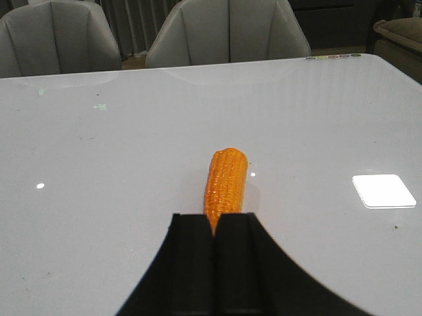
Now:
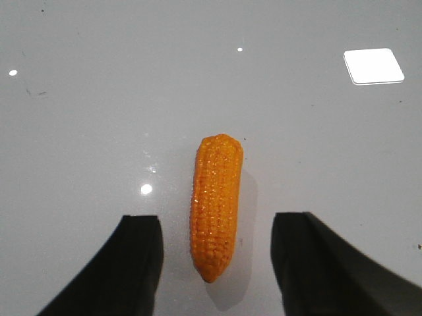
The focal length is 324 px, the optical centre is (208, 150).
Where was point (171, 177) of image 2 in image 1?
[189, 186]
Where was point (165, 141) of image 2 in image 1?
[186, 165]
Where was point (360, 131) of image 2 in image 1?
[344, 158]
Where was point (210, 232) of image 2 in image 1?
[219, 201]
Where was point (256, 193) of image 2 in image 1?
[258, 195]
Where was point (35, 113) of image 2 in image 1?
[85, 150]
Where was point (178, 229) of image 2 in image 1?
hidden
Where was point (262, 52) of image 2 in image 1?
[265, 115]
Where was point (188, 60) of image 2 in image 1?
[207, 119]
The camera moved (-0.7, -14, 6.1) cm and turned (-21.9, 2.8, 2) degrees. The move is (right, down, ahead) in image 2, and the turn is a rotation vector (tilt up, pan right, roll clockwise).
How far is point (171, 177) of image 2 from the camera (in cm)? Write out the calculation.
In image 1: (189, 186)
Lens distortion: small
Corrected for the turn = (189, 186) rotated by (21.9, -2.8, -2) degrees = (171, 61)
Shift in y = 61 - 177 = -116 px
Pixels from centre = 61 - 150 = -89 px
Depth = (focal length * move down - pixels from centre * move ahead) / shift = (324 * (-14) - (-89) * 6.1) / (-116) = (-4536 - (-542.9)) / (-116) = -3993.1 / (-116) = 34.4 cm
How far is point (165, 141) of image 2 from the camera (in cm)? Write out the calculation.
In image 1: (186, 165)
Lens distortion: small
Corrected for the turn = (186, 165) rotated by (21.9, -2.8, -2) degrees = (166, 38)
Shift in y = 38 - 141 = -103 px
Pixels from centre = 38 - 150 = -112 px
Depth = (focal length * move down - pixels from centre * move ahead) / shift = (324 * (-14) - (-112) * 6.1) / (-103) = (-4536 - (-683.2)) / (-103) = -3852.8 / (-103) = 37.4 cm
